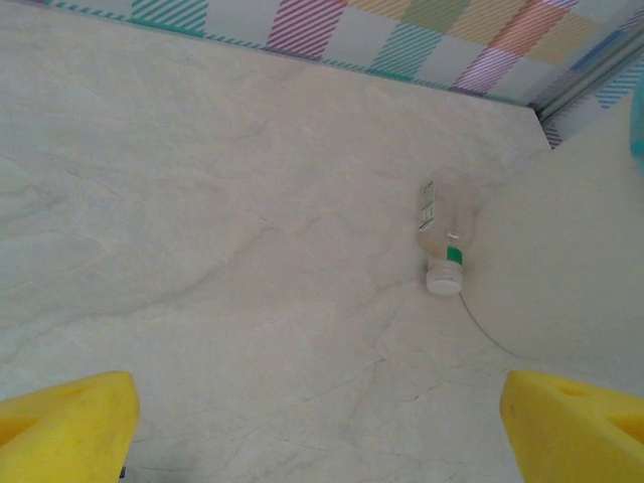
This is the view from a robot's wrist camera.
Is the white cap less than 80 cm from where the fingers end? Yes.
